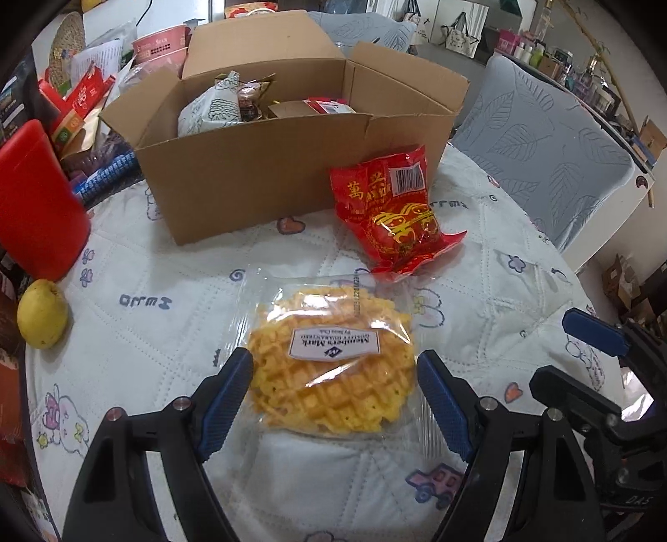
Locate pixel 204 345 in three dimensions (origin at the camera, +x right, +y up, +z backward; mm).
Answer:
(-75, -38, -135)

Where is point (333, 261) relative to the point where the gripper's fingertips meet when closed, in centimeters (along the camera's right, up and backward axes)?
(0.1, 4.9, -4.4)

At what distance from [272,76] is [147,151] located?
0.194 metres

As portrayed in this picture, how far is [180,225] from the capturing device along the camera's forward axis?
155mm

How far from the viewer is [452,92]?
153mm

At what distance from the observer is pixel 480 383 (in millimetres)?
124

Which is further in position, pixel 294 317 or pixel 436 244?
pixel 436 244

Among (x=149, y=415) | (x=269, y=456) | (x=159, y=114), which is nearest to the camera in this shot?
(x=149, y=415)

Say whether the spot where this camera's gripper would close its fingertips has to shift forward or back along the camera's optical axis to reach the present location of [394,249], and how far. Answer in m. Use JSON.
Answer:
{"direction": "forward", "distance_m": 0.024}

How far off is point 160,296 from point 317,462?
0.144m

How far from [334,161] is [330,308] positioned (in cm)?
9.7

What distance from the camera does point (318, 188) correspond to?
17.4 centimetres

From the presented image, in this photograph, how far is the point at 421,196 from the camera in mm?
185

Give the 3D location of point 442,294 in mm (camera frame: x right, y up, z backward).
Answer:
(77, -9, -167)

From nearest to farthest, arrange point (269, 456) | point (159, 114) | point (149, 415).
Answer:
1. point (149, 415)
2. point (269, 456)
3. point (159, 114)

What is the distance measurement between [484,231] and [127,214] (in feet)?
1.125

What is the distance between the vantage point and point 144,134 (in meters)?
0.111

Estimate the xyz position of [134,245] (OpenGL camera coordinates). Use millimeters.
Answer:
(-166, 31, -167)

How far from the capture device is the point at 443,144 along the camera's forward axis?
176 millimetres

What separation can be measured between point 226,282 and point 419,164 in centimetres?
16.2

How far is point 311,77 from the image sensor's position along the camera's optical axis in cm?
27.4

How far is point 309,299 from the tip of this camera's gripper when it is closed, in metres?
0.028

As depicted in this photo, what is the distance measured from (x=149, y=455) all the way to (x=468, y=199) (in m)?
0.336

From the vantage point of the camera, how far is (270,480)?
0.329 feet

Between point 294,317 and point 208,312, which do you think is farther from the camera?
point 208,312

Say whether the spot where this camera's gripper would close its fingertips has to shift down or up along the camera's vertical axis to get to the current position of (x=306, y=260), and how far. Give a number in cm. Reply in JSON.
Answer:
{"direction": "up", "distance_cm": 5.0}

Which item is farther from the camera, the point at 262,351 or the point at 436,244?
the point at 436,244
